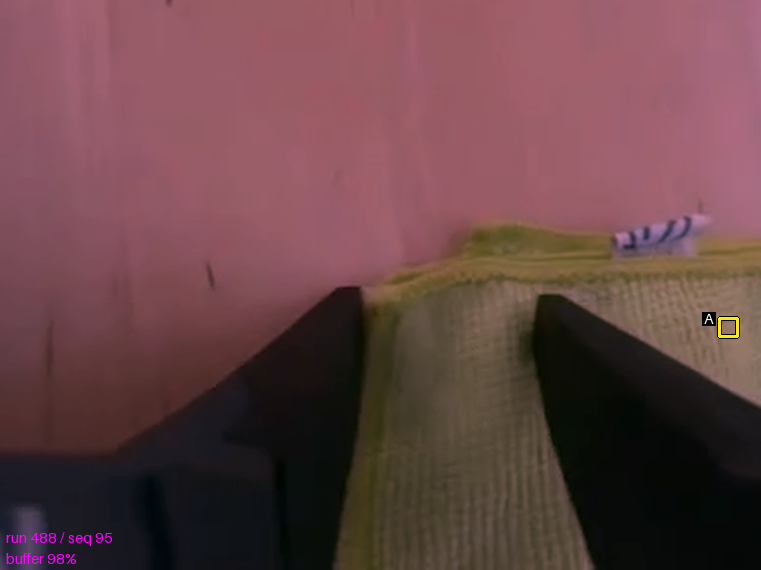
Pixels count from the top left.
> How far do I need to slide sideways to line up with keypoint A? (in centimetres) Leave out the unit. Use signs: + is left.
-5.4
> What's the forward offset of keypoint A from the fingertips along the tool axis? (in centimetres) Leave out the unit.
1.0
